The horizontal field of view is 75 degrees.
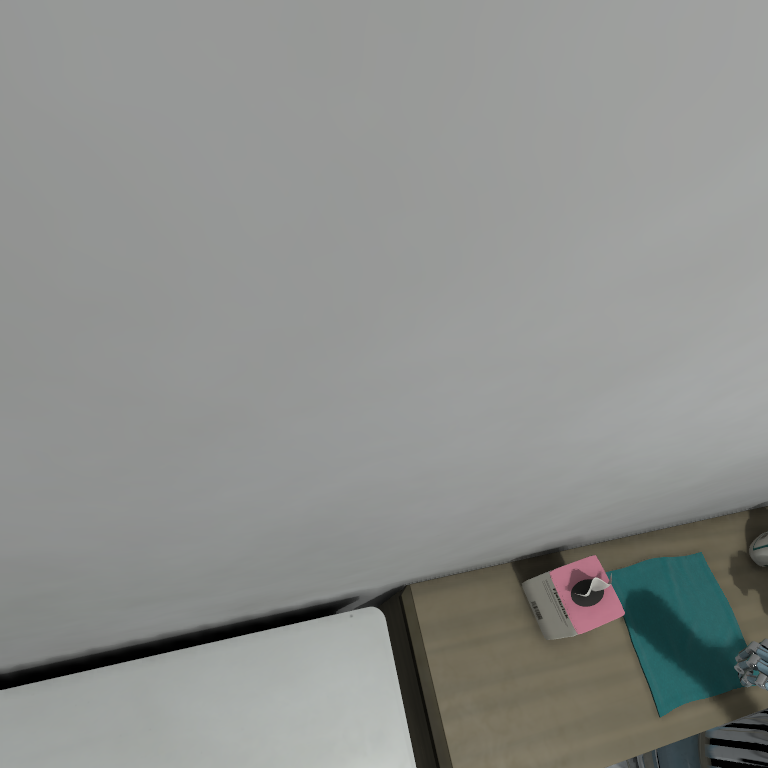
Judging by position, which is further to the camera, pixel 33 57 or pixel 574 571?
pixel 574 571

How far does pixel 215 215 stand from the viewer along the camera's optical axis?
0.463 feet

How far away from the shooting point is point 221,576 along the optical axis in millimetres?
556

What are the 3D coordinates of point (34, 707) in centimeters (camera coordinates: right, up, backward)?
(-53.7, -49.7, -77.2)

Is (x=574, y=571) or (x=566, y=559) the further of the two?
(x=566, y=559)

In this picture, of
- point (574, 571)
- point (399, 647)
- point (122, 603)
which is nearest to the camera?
point (122, 603)

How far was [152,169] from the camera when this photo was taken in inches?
4.92

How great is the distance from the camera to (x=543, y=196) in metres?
0.163

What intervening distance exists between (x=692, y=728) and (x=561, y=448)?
92.3cm

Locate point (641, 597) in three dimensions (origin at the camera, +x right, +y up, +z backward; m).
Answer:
(0.548, -0.454, -1.069)

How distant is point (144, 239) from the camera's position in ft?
0.468

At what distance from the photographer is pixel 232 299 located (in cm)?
17.2

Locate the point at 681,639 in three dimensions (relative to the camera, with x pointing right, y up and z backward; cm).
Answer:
(61.5, -52.8, -103.9)

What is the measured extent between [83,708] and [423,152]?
0.984m

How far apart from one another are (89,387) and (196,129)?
123 millimetres

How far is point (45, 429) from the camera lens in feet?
0.713

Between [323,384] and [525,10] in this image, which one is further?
[323,384]

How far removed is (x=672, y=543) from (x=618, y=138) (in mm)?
1245

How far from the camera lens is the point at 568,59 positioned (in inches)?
4.90

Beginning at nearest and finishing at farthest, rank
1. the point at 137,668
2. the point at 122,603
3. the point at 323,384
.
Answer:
the point at 323,384 → the point at 122,603 → the point at 137,668

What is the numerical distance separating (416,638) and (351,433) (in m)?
0.798

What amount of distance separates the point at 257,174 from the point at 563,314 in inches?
6.04

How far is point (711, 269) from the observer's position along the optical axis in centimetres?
22.6
